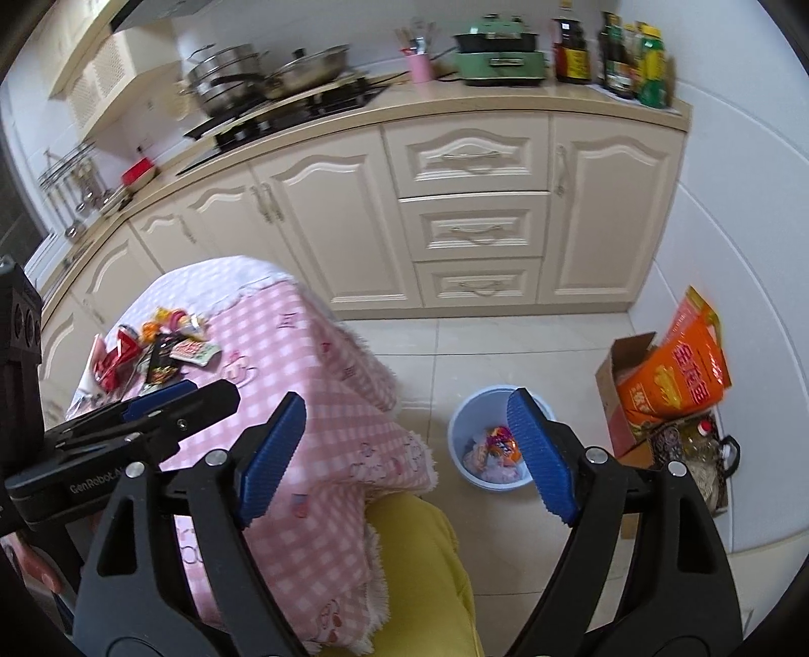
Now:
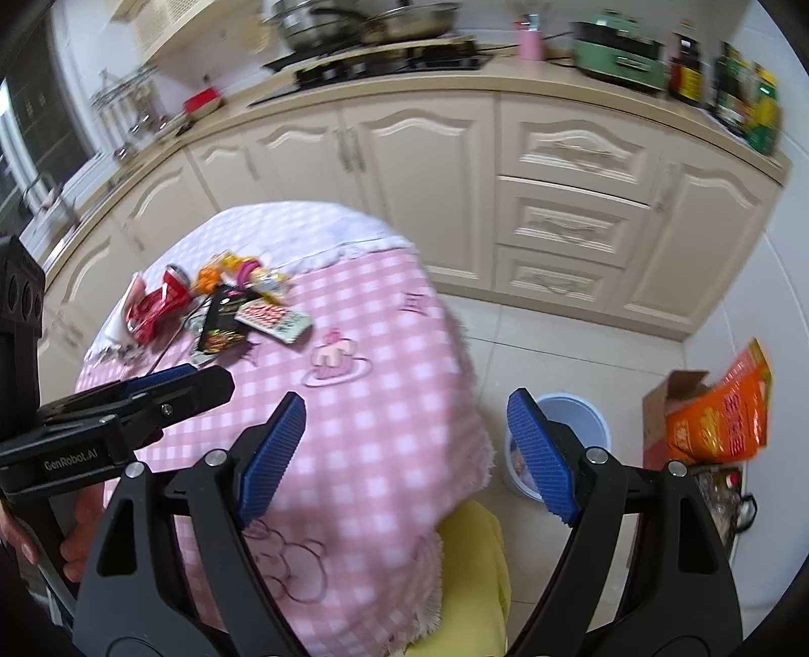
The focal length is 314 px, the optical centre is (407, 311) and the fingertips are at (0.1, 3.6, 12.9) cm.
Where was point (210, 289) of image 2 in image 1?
[152, 339]
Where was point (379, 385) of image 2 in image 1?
[263, 384]
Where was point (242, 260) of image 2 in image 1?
[171, 312]
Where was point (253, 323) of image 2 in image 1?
[181, 357]
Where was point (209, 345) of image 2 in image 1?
[154, 379]
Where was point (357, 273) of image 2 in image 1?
[252, 307]
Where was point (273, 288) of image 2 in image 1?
[194, 329]
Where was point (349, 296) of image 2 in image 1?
[245, 325]
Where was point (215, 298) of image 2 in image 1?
[156, 345]
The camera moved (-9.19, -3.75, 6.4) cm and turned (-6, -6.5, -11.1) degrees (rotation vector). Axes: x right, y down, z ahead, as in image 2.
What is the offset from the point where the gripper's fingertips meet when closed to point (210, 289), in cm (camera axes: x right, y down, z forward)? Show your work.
Same point in image 1: (152, 339)
Lens distortion: too large to triangulate
Depth by eye ≈ 28.4 cm
Right of the camera ≈ -20.8 cm
Down from the camera ≈ -2.3 cm
Offset = (right, down, depth) − fingertips = (-20.8, -2.3, 28.4) − (0.1, 3.6, 12.9) = (-20.9, -5.9, 15.5) cm
Between the fingers? no
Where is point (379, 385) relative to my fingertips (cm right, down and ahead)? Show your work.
Same point in image 1: (263, 384)
Lens distortion: too large to triangulate
Depth by eye ≈ 22.0 cm
Right of the camera = (x − centre x) × depth / focal length = (379 − 407) × 22.0 / 314 = -2.0 cm
Down from the camera = (y − centre y) × depth / focal length = (385 − 311) × 22.0 / 314 = 5.2 cm
Offset = (right, down, depth) − fingertips = (-2.0, 5.2, 22.0) − (0.1, 3.6, 12.9) = (-2.1, 1.6, 9.1) cm
Between the fingers? no
